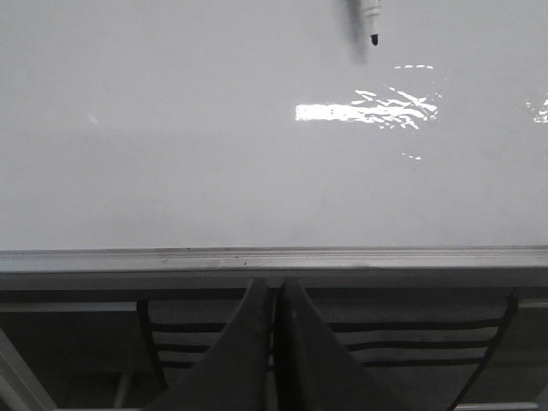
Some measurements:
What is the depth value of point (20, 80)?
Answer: 32.6 cm
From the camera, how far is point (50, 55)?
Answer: 32.5 cm
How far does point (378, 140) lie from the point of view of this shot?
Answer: 34.3 cm
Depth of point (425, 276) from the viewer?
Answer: 36.8 cm
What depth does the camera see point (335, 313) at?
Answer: 44.9 cm
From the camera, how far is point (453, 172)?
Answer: 34.8 cm
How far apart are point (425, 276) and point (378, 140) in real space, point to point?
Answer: 12.7 cm
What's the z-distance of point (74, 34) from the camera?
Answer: 32.3 cm
